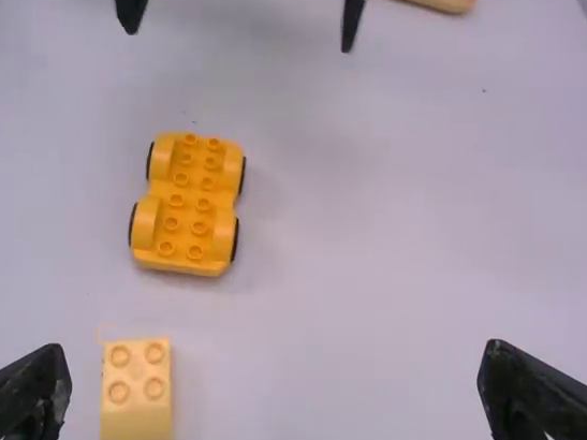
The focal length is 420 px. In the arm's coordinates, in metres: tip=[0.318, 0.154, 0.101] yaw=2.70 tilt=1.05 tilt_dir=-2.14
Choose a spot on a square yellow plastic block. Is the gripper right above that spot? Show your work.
Square yellow plastic block: at (136, 370)
Going straight down, the gripper lands at: (214, 433)
Error right in the image: about -0.041 m
Error up in the image: about 0.024 m
Image right, in the arm's axes = (cos(yaw), sin(yaw)) = (cos(2.70), sin(2.70)) = (-0.904, 0.427)
Image up, in the arm's axes = (-sin(yaw), cos(yaw)) = (-0.427, -0.904)
Move = error right * image right + error up * image up = -0.041 * (-0.904, 0.427) + 0.024 * (-0.427, -0.904) = (0.027, -0.039) m
New position = tip + move = (0.318, 0.154) + (0.027, -0.039) = (0.345, 0.115) m
Distance to move = sqrt(0.027^2 + (-0.039)^2) = 0.047 m
Lined up (within 0.02 m)? 0.047 >= 0.02, so no
